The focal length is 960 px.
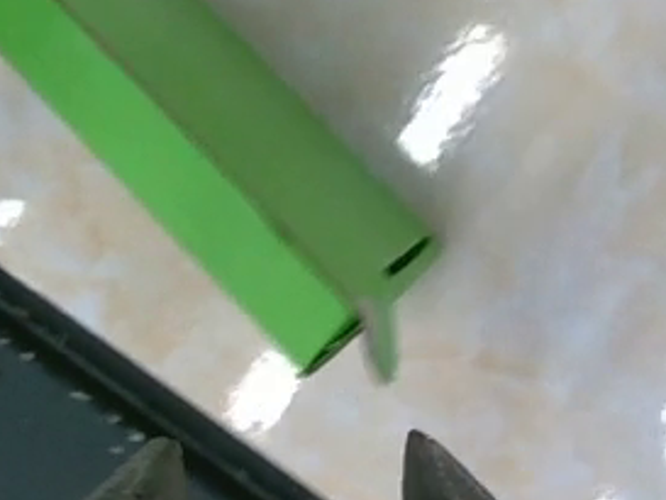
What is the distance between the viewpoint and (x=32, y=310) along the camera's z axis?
0.319 metres

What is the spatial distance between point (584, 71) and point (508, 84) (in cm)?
2.1

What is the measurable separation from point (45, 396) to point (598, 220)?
0.187 m

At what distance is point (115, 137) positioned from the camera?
0.692ft

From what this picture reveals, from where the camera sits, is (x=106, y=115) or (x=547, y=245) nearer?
(x=106, y=115)

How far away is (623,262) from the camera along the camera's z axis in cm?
27.2

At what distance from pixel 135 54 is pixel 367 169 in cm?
9.3

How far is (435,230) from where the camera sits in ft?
0.930

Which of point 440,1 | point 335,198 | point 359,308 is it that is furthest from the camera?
point 440,1

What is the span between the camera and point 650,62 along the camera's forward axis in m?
0.265

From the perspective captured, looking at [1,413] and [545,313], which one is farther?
[1,413]

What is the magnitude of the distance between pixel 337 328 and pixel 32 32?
0.092m

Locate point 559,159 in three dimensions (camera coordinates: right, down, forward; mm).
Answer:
(64, -25, 273)

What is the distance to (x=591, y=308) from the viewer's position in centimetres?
27.6

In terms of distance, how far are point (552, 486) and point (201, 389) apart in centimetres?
11.4

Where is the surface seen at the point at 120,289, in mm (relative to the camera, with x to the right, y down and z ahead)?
(-69, 13, 310)

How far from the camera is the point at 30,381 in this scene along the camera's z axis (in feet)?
1.048

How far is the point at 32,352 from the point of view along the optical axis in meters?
0.320

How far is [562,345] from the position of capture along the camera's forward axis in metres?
0.279

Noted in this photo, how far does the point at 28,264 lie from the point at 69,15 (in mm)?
134

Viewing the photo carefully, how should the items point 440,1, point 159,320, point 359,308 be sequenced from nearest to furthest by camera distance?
point 359,308 → point 440,1 → point 159,320

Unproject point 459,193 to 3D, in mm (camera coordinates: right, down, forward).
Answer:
(37, -16, 281)

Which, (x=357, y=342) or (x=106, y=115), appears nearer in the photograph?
(x=106, y=115)
